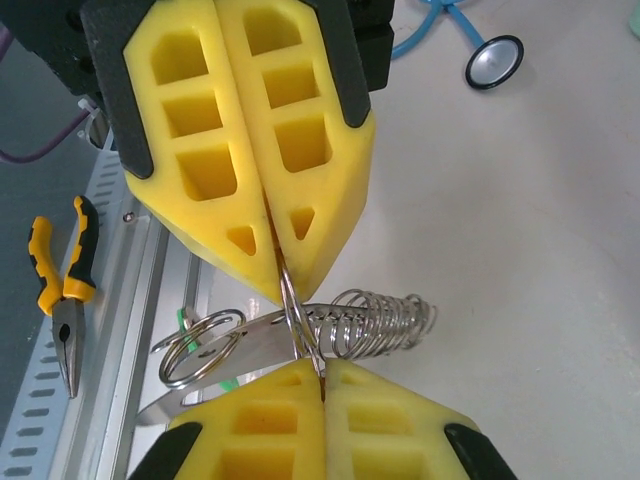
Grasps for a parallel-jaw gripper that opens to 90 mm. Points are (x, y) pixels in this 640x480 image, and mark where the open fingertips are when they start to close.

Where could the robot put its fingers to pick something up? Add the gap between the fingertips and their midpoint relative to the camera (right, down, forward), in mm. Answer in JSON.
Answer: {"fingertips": [[446, 57], [542, 85]], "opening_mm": 81, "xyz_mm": [142, -138, 318]}

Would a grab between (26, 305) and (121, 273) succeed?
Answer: Yes

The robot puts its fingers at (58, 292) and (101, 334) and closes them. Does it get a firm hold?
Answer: No

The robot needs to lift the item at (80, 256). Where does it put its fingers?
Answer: [[38, 310], [110, 277]]

